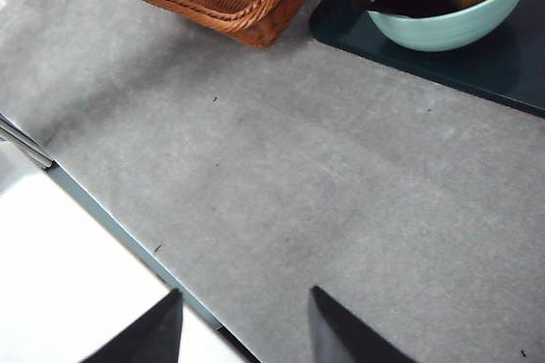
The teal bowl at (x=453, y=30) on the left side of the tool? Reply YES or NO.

NO

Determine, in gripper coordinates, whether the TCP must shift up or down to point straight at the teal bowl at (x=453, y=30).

Up

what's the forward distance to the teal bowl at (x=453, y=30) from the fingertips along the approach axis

Around 20.8 cm

